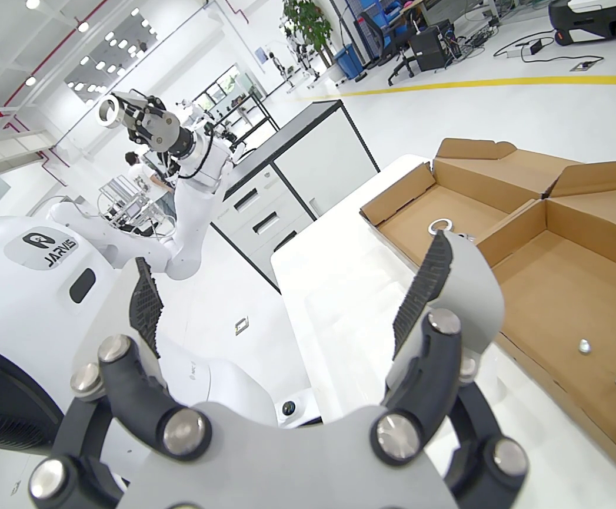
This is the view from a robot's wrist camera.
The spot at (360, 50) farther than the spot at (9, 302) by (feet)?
12.9
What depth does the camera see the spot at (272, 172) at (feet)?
3.6
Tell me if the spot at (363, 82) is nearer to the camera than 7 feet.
no
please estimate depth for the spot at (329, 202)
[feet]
4.0
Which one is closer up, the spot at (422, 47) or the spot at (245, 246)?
spot at (245, 246)
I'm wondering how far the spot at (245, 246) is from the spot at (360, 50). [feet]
14.6
